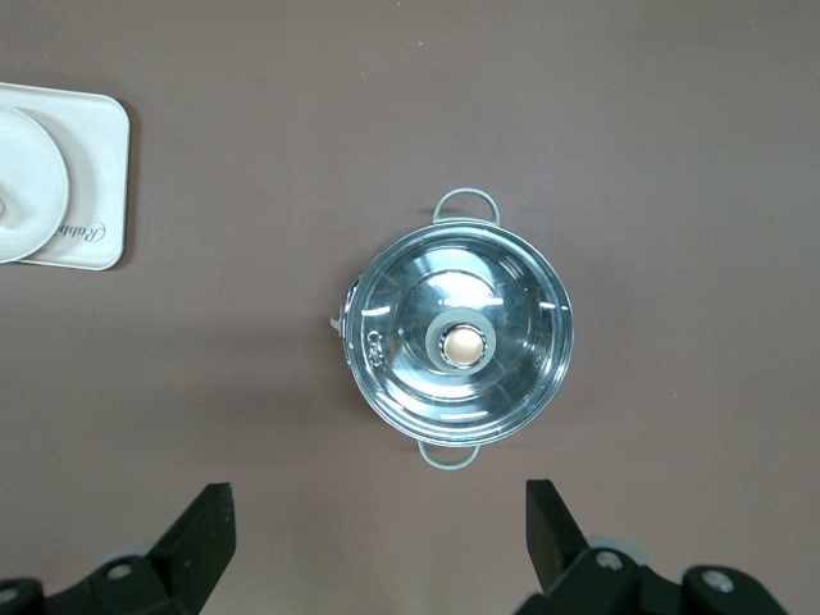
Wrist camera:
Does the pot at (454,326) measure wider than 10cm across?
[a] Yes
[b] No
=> [a]
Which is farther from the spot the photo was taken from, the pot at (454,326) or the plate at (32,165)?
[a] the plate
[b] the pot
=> [a]
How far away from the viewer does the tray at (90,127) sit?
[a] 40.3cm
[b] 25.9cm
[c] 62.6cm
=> [c]
